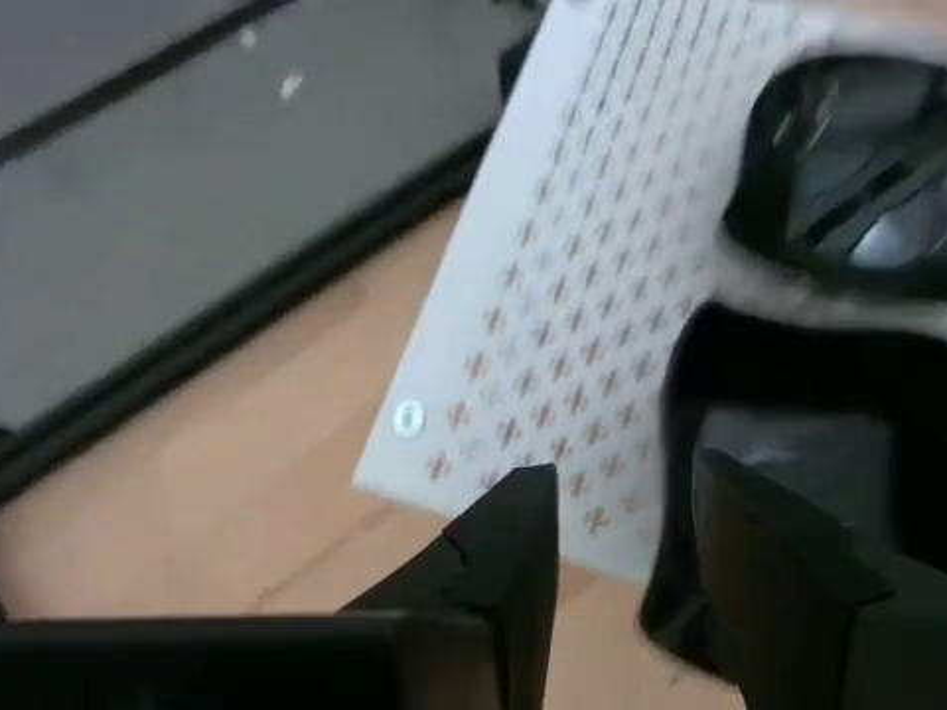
[INFO] the squarish black plate at (851, 454) L/R of the gripper: Right.
[INFO] the squarish black plate at (851, 454) forward separation from fingertips along the tool axis: 48mm.
